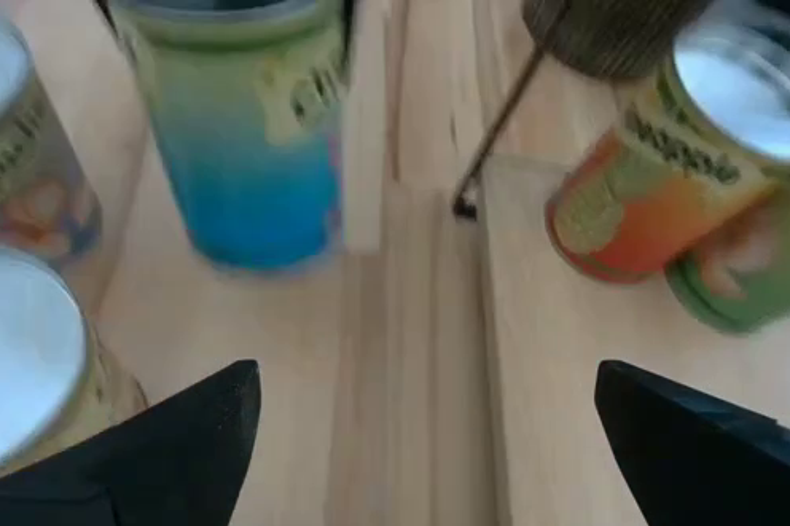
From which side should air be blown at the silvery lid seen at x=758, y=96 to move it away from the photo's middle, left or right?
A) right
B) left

B) left

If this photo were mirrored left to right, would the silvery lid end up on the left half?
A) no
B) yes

B) yes

